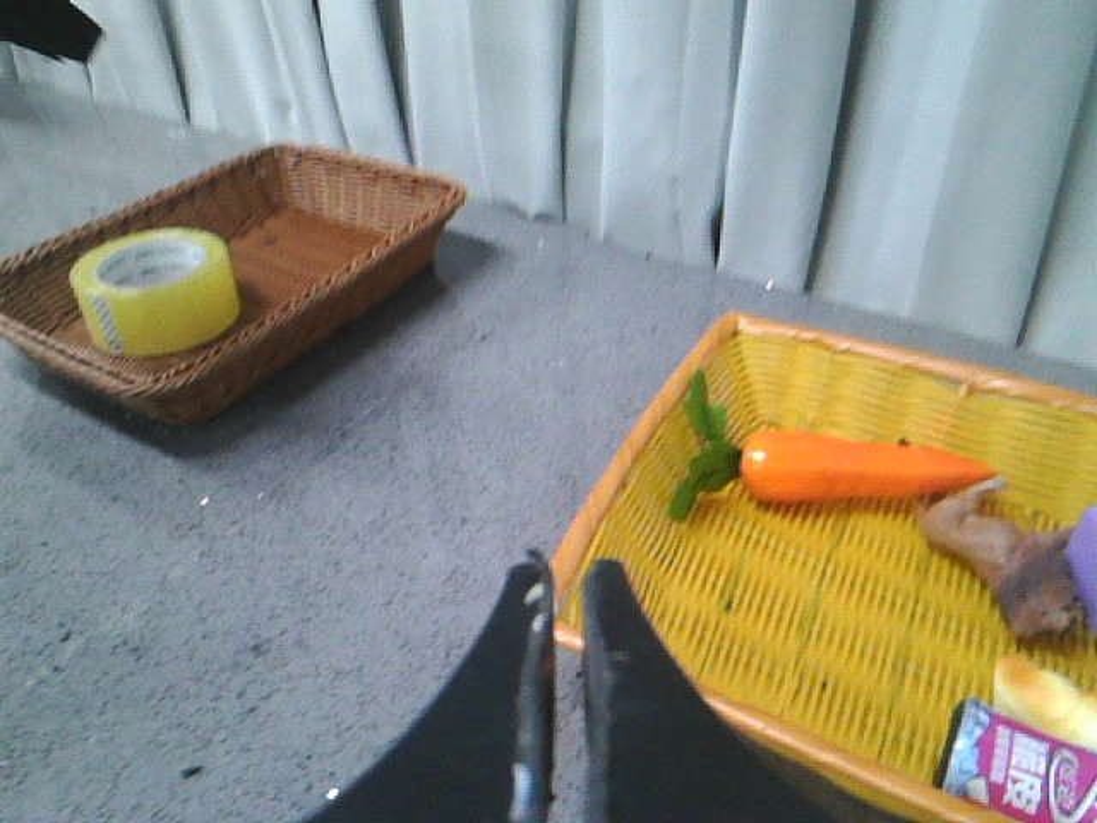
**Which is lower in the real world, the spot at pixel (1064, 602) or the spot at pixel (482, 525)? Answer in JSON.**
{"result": "spot at pixel (482, 525)"}

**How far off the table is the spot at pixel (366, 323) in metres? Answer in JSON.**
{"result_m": 0.000}

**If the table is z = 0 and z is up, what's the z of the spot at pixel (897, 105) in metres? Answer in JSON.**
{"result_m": 0.159}

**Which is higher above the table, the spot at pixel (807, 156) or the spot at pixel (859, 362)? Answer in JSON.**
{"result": "spot at pixel (807, 156)"}

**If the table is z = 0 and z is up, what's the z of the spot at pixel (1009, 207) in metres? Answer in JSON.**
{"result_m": 0.103}

